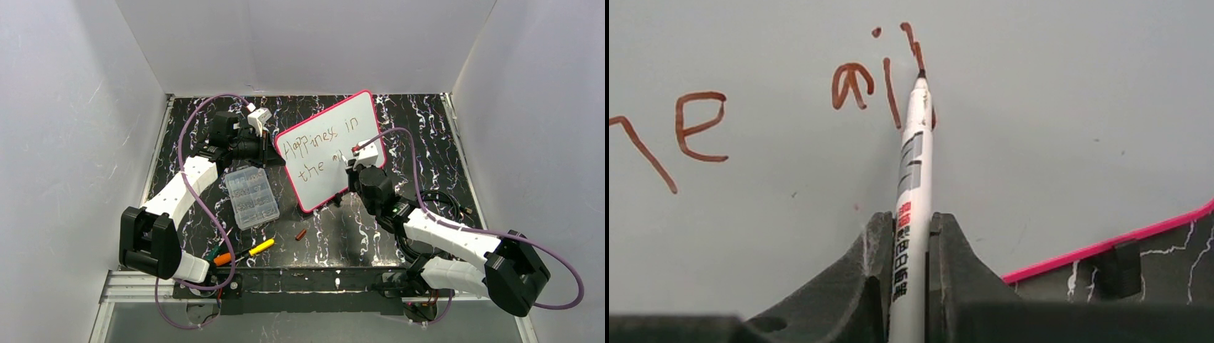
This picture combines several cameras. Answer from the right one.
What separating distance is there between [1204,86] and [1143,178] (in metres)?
0.050

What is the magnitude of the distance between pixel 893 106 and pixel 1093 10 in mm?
85

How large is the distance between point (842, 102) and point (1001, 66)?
0.203 feet

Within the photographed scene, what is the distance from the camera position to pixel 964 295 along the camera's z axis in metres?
0.086

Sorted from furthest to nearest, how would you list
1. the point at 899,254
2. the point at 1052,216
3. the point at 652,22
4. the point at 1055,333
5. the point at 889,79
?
the point at 1052,216
the point at 889,79
the point at 652,22
the point at 899,254
the point at 1055,333

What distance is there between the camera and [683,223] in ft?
0.682

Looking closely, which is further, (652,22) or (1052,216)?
(1052,216)

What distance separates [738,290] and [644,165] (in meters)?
0.068

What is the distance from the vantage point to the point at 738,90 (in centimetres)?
18.6

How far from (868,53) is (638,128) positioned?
82 millimetres

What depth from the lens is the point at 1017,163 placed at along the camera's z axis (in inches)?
9.00

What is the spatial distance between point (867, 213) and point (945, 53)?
0.074 m

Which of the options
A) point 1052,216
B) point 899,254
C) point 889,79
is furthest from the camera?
point 1052,216

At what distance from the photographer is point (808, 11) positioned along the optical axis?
0.177 metres

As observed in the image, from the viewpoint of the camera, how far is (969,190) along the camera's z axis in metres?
0.230

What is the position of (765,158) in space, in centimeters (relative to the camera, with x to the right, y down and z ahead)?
(-5.4, -0.5, 20.2)

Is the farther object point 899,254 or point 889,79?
point 889,79

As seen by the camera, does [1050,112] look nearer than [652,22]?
No

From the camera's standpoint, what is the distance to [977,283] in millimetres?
92

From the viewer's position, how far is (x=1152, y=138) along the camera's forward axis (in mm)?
238

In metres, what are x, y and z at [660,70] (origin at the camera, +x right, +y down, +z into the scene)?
(-0.081, -0.033, 0.176)

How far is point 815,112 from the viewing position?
0.644 ft

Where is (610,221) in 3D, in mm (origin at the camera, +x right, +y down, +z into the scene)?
(-110, 18, 201)
